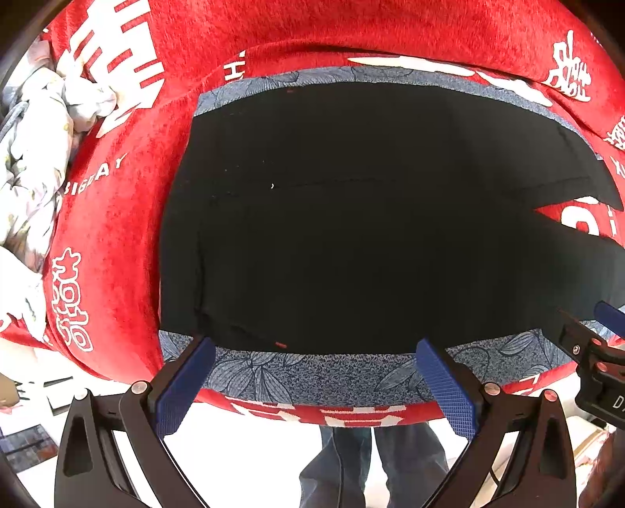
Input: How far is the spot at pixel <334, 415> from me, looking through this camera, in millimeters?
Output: around 189 millimeters
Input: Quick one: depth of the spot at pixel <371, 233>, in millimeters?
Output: around 159 millimeters
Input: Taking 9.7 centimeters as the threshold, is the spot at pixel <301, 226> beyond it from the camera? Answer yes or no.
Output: yes
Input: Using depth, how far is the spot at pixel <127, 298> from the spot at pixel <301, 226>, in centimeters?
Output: around 22.0 centimeters
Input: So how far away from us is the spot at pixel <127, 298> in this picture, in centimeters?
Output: around 21.4 centimeters
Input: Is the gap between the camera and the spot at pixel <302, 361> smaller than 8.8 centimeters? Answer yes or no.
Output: no
